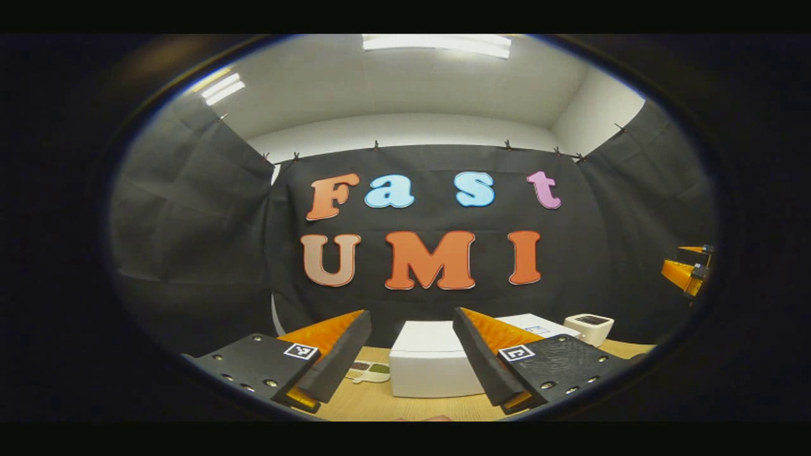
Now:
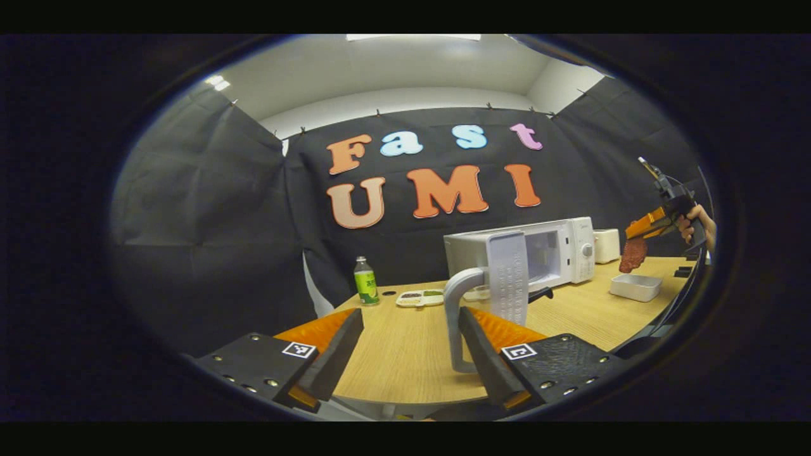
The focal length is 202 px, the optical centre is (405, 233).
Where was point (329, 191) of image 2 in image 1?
[303, 239]
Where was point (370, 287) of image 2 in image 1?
hidden
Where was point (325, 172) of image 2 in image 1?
[303, 216]
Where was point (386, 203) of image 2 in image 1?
[358, 266]
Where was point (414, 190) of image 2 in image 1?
[391, 256]
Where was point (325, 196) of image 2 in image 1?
[299, 243]
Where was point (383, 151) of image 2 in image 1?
[367, 199]
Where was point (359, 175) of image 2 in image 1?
[336, 227]
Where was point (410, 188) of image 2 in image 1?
[387, 253]
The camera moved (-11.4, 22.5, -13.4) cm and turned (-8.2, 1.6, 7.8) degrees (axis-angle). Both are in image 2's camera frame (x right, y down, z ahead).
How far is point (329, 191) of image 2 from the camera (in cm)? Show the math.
In image 1: (303, 239)
Lens distortion: too large to triangulate
Depth by eye ≈ 106.5 cm
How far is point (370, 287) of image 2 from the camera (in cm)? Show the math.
In image 1: hidden, so can't triangulate
Depth by eye ≈ 63.4 cm
